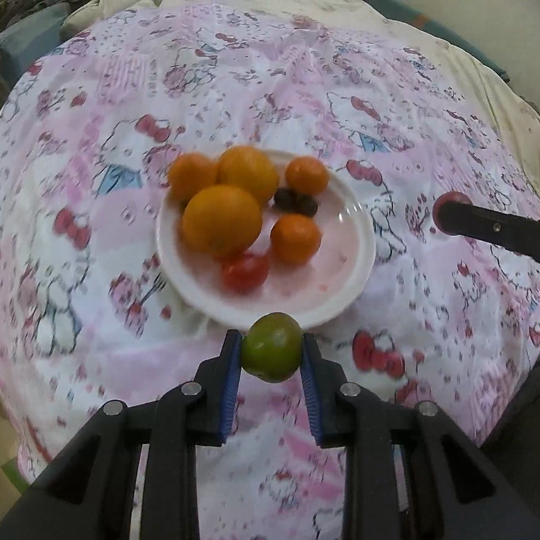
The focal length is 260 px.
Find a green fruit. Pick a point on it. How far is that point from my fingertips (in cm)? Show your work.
Where the fingertips would meet: pixel (268, 341), depth ≈ 13.1 cm
Green fruit: pixel (273, 344), depth ≈ 10.7 cm
Ahead = object depth - fingertip depth = 10.7 - 13.1 = -2.4 cm
Right of the fingertips ≈ 0.2 cm
Down from the fingertips ≈ -0.5 cm
Total distance = sqrt(ahead^2 + right^2 + down^2) = sqrt((-2.4)^2 + 0.2^2 + (-0.5)^2) = 2.5 cm
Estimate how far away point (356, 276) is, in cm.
21.8
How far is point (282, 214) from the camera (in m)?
0.26
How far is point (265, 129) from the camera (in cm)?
29.6
